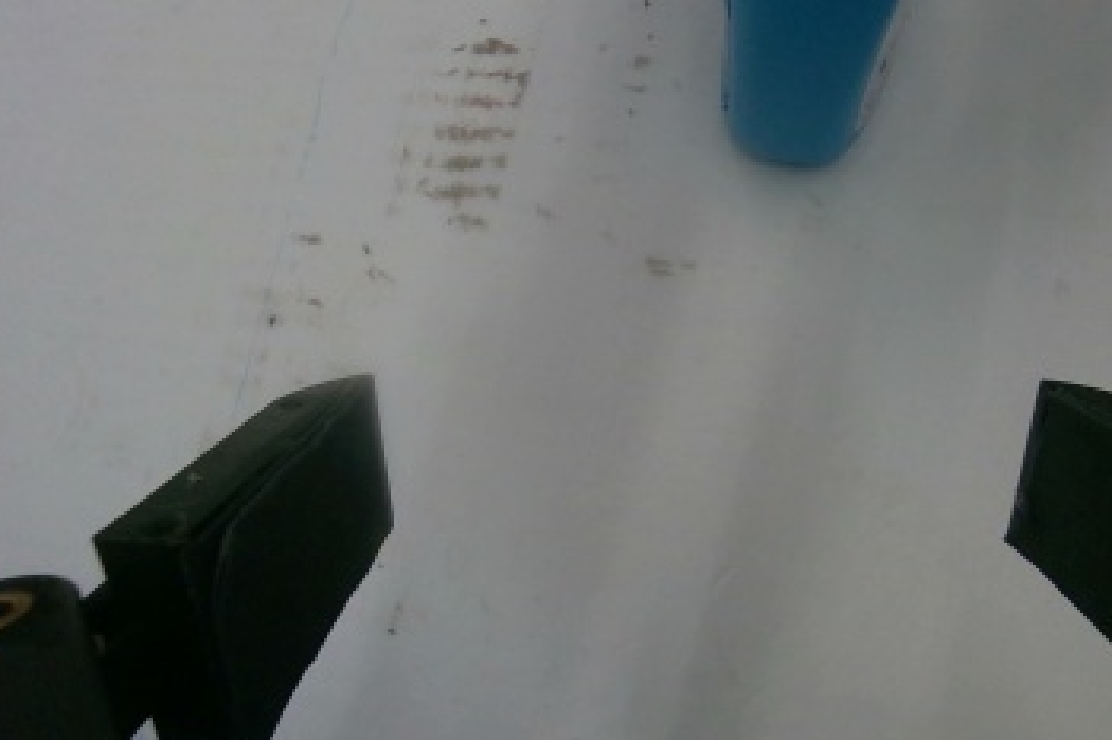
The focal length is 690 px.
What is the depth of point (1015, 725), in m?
0.193
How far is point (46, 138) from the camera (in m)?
0.268
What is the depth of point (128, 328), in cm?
25.0
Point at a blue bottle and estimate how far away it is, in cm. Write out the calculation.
Position in the image: (808, 46)
Edges: (725, 82), (878, 82)
Apparent size = 878 - 725 = 153 px
True size ≈ 4.1 cm
Depth = focal length · true size / apparent size = 690 · 4.1 / 153 = 18.5 cm
